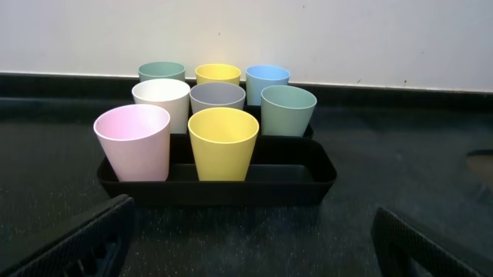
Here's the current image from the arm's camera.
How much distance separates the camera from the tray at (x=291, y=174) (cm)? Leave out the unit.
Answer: 33.7
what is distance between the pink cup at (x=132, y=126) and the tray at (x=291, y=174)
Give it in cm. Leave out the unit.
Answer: 20.7
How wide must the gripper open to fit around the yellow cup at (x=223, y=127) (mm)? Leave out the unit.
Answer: 62
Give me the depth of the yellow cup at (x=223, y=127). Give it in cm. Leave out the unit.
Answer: 29.4
